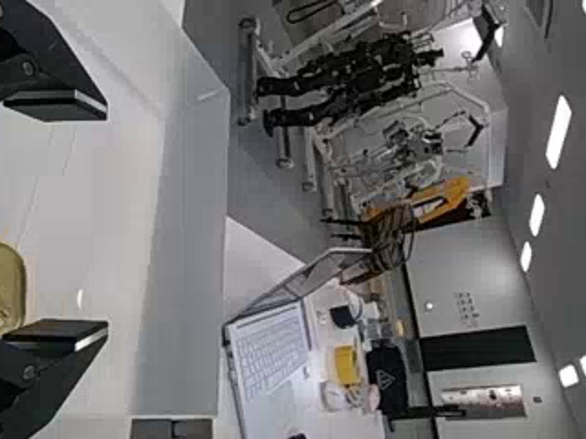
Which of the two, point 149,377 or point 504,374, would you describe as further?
point 504,374

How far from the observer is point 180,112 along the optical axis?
0.454 meters

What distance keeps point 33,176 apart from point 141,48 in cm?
17.7

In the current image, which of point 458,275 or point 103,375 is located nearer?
point 103,375

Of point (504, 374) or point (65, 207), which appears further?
point (504, 374)

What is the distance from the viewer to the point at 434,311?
23.582 ft

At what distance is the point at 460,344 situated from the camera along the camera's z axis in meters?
6.983

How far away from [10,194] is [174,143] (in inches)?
8.04

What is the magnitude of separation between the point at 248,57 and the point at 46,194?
104.56 inches

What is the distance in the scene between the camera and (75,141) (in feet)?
1.042

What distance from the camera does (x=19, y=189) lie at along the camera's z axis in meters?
0.260

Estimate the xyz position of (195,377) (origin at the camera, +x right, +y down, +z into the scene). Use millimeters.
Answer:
(-84, 135, 336)

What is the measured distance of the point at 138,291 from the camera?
0.360 metres

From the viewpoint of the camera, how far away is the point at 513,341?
675.3 cm

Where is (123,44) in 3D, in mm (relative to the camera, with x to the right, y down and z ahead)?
(-159, -164, 365)

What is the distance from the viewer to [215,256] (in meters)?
0.372

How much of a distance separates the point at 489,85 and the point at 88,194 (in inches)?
245.82

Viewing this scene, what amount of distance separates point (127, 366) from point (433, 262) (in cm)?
745.7

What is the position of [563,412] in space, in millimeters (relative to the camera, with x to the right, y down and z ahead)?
(4269, 3063, 6396)

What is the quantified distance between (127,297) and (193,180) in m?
0.136

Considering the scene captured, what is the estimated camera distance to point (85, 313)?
299 millimetres
